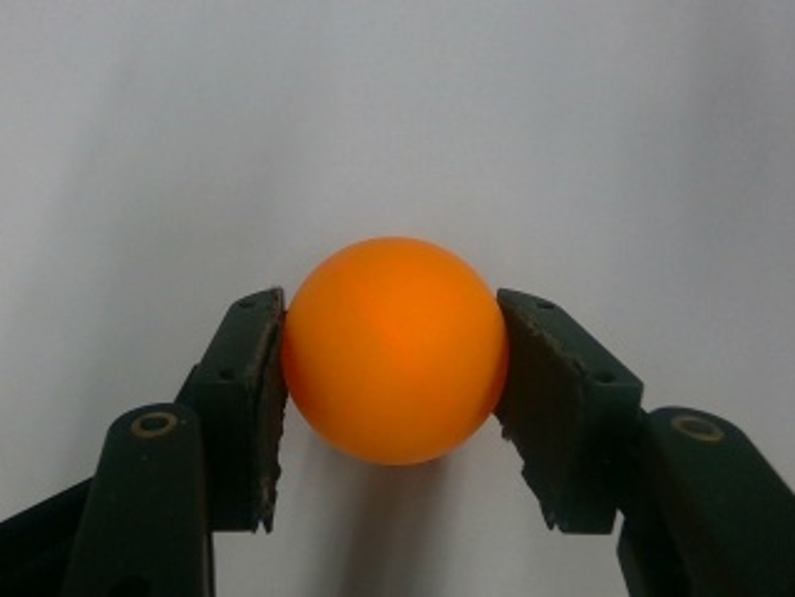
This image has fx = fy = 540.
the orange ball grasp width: 3.4 centimeters
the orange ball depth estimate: 7.5 centimeters
